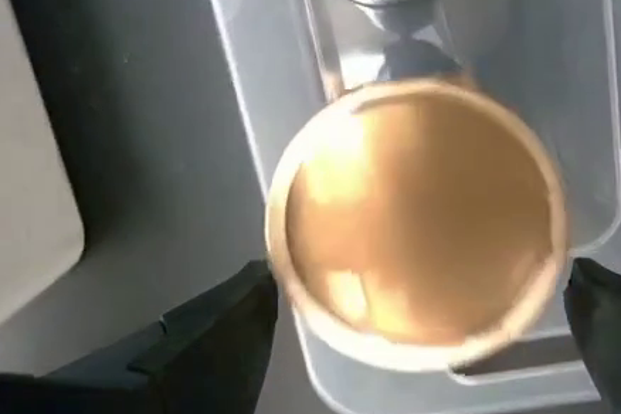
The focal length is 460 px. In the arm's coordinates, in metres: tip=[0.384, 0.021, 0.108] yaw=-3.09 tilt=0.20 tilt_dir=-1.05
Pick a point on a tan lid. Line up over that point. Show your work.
Tan lid: at (416, 221)
Going straight down, the gripper lands at: (421, 283)
Offset right in the image ≈ -0.001 m
Offset up in the image ≈ 0.018 m
Image right, in the arm's axes = (cos(yaw), sin(yaw)) = (cos(-3.09), sin(-3.09)) = (-0.999, -0.052)
Image up, in the arm's axes = (-sin(yaw), cos(yaw)) = (0.052, -0.999)
Move = offset right × image right + offset up × image up = -0.001 × (-0.999, -0.052) + 0.018 × (0.052, -0.999) = (0.002, -0.018) m
New position = tip + move = (0.384, 0.021) + (0.002, -0.018) = (0.386, 0.003) m
Length of the move = √(0.002² + (-0.018)²) = 0.018 m
Already lined up (within 0.02 m)? 0.018 < 0.02, so yes
